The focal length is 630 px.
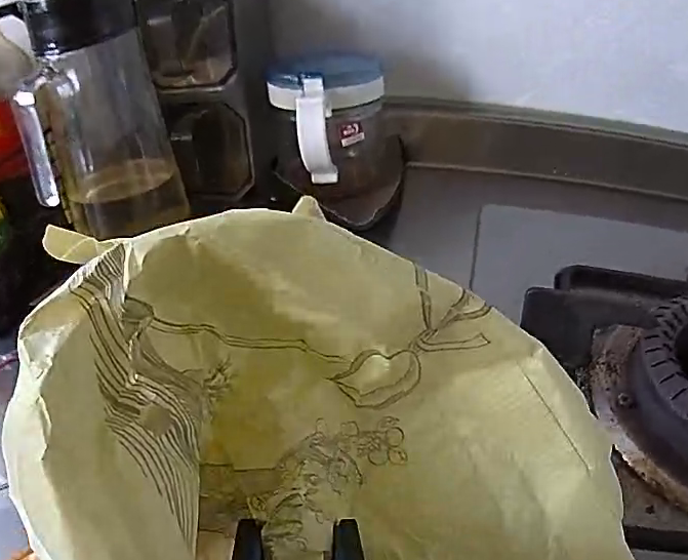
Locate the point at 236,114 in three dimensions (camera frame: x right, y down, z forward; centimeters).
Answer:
(-7.7, -12.5, 45.4)

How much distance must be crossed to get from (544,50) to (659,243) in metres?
0.181

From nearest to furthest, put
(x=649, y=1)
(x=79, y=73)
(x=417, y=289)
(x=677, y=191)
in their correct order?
(x=417, y=289) < (x=79, y=73) < (x=649, y=1) < (x=677, y=191)

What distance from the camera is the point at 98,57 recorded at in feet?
1.045

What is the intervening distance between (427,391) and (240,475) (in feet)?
0.129

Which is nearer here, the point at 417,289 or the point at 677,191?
the point at 417,289

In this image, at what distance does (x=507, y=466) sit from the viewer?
0.117m

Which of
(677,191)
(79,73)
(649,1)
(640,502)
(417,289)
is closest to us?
(417,289)

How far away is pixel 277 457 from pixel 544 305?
197 mm

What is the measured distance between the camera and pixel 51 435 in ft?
0.289

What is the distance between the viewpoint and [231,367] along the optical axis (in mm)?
113

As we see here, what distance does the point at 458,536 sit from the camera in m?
0.115

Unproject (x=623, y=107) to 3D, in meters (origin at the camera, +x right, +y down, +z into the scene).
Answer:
(0.233, -0.151, 0.477)

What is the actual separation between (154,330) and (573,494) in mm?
86

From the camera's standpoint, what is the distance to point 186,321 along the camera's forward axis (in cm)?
11.0

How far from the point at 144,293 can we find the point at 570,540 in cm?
9.5

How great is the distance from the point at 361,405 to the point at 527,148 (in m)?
0.429

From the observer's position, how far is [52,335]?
0.319 ft

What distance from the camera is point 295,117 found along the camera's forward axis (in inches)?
16.87

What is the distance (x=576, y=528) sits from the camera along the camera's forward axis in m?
0.113

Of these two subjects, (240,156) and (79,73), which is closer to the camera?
(79,73)

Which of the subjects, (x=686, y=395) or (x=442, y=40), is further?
(x=442, y=40)

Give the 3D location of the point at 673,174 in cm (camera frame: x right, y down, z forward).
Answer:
(27.3, -9.6, 47.1)
